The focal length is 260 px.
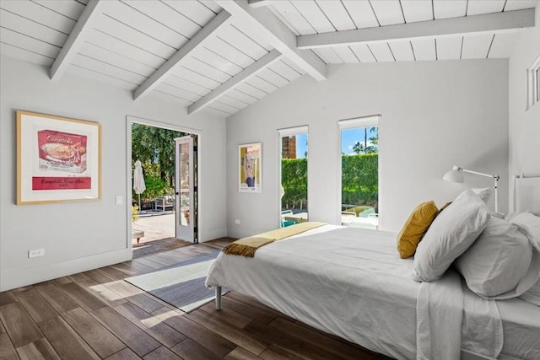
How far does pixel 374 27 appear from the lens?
8.87 ft

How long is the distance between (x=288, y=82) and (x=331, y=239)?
3053mm

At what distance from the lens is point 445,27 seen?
7.96 feet

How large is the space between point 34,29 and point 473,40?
4410 millimetres

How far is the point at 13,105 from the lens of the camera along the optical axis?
2920 mm

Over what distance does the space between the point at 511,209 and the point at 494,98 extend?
1.27 metres

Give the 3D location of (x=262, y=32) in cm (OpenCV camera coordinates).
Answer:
(-8, -157, 278)

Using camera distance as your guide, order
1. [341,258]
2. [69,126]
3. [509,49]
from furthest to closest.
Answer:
[69,126], [509,49], [341,258]

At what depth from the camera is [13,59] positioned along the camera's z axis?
2.91 m

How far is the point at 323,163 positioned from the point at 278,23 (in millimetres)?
2129

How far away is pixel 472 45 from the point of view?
9.07ft

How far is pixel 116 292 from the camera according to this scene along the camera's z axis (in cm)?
282

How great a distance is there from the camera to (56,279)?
3.20 metres

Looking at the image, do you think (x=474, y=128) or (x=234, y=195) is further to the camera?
(x=234, y=195)

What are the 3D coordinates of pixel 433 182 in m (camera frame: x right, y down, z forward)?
(2.09, 0.03, 3.35)

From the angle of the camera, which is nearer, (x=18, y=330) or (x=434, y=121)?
(x=18, y=330)

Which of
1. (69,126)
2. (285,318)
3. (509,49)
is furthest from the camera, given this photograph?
(69,126)

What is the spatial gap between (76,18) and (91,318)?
2.84 metres

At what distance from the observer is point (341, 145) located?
412 centimetres

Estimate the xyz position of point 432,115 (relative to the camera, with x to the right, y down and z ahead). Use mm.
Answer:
(2075, -819, 3342)

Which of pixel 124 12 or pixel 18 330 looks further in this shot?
pixel 124 12

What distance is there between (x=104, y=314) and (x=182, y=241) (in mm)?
2760

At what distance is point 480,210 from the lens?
4.59ft
